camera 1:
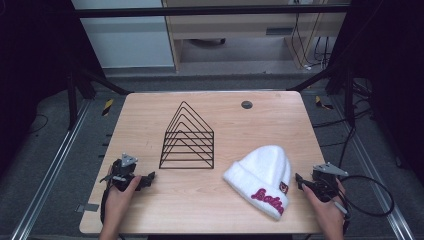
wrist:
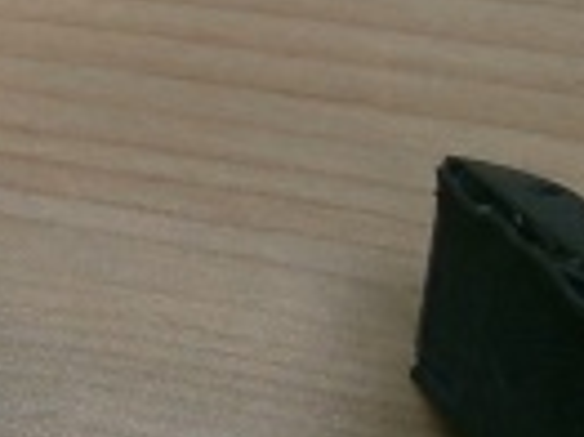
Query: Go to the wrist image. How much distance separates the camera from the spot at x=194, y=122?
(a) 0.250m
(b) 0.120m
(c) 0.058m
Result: (b)
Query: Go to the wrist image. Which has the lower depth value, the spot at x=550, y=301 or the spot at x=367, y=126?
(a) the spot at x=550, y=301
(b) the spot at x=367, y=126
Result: (a)
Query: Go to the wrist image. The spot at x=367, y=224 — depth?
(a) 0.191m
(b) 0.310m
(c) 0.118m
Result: (c)
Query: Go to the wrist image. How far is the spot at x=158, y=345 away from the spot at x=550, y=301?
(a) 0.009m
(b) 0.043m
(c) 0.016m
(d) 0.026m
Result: (b)
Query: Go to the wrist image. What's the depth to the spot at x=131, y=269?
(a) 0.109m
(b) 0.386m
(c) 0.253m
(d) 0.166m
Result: (a)
